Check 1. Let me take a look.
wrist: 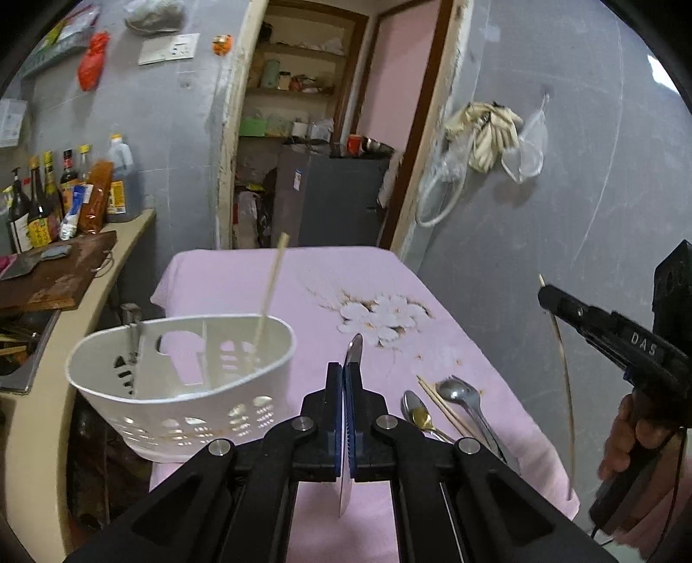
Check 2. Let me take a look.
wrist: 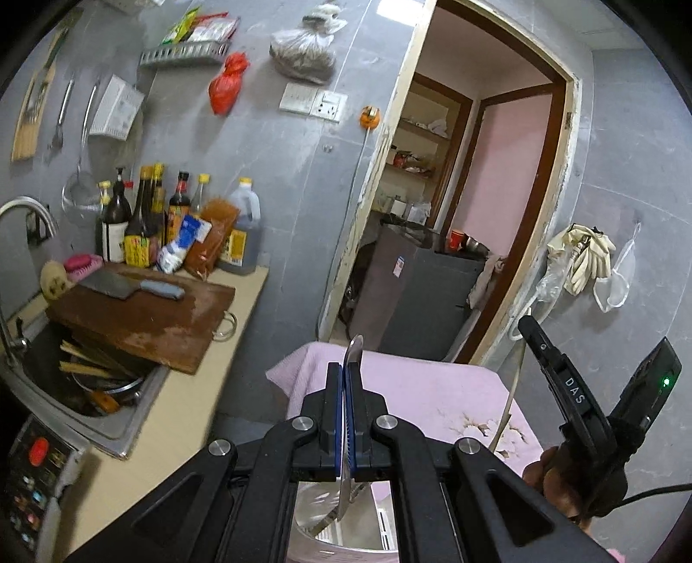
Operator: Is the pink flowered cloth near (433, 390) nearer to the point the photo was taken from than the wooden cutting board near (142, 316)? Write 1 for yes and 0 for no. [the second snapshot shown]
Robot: 0
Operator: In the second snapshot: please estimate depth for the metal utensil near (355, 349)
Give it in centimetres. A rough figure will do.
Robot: 13cm
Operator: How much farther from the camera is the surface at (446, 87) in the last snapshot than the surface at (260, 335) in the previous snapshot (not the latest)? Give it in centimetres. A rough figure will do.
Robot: 125cm
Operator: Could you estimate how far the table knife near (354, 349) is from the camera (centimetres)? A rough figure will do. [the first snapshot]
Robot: 13cm
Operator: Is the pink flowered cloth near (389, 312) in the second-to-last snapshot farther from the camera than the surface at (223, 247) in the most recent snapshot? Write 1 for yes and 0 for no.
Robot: 0
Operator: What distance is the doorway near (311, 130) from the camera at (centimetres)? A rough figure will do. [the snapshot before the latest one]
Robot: 169cm
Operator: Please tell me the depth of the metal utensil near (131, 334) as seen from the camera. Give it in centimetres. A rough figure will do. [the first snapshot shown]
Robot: 16cm
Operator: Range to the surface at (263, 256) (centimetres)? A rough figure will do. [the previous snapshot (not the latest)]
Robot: 50cm
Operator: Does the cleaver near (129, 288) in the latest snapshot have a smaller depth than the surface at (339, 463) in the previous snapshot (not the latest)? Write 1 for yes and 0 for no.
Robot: 0
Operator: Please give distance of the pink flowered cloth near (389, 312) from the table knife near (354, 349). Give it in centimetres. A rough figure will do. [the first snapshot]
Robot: 33cm
